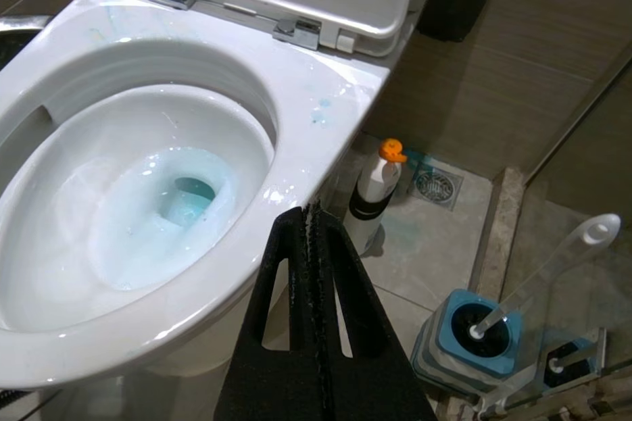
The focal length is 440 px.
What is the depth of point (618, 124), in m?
0.704
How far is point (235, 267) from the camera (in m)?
0.370
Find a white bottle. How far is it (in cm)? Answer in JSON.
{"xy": [382, 167], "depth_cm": 63.5}
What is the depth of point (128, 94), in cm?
57.1
